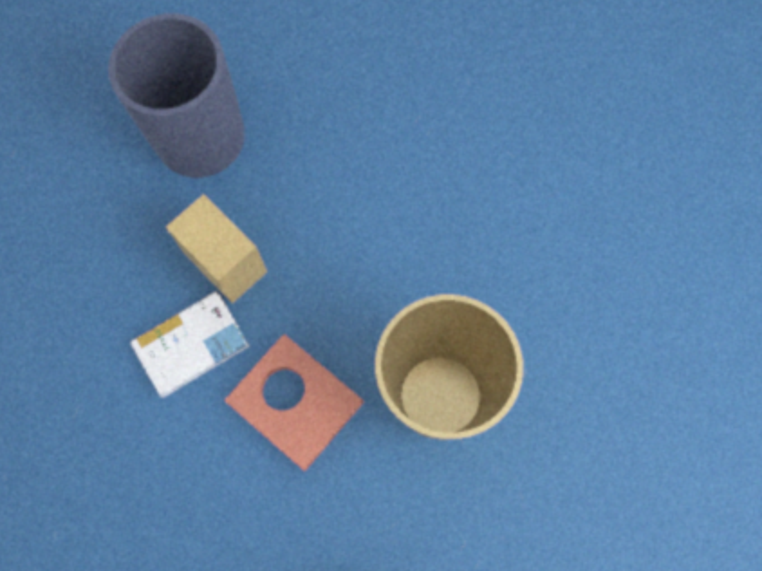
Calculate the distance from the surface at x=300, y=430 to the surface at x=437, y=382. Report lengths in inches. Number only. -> 4
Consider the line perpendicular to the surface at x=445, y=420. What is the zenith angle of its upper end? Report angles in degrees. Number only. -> 0
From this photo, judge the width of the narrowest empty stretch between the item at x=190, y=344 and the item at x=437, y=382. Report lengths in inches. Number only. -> 4
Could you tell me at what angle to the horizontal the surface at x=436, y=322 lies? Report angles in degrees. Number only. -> 83
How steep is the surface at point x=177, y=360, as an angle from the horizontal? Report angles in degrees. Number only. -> 0
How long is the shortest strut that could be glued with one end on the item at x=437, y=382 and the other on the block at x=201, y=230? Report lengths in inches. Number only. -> 4
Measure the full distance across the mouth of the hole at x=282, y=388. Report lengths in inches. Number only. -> 1
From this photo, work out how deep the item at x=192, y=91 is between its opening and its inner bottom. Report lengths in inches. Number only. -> 4
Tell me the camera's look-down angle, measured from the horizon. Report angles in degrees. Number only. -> 72
